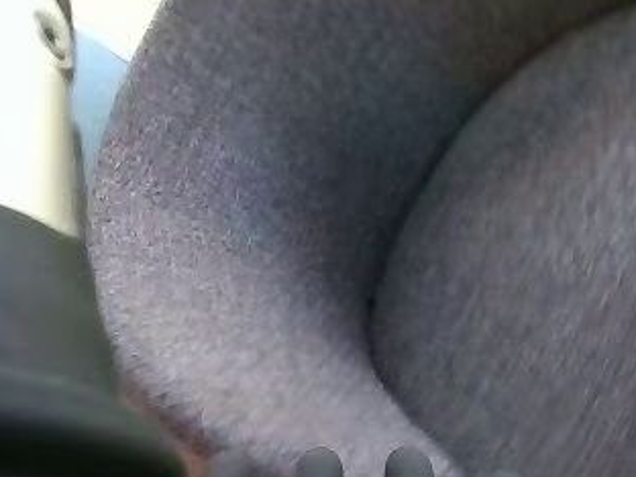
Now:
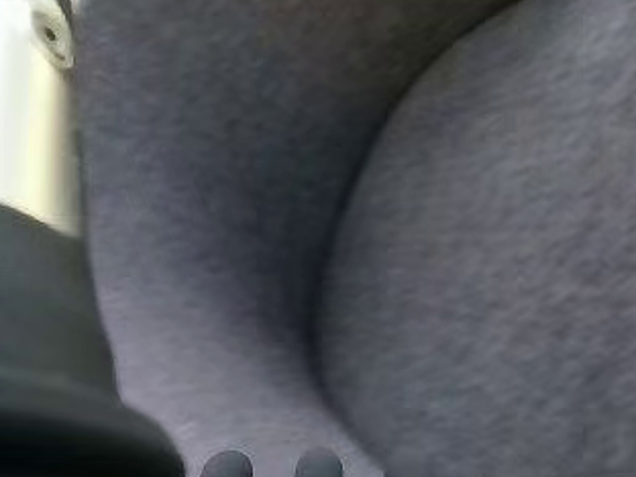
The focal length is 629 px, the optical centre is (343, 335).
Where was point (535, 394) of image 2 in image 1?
[595, 381]
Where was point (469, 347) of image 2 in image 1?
[534, 329]
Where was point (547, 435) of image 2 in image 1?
[601, 421]
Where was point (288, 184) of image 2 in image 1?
[374, 150]
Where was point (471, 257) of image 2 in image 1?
[552, 242]
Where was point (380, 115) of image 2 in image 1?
[478, 95]
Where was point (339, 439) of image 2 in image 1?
[385, 400]
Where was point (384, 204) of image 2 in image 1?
[467, 183]
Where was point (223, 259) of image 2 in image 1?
[298, 214]
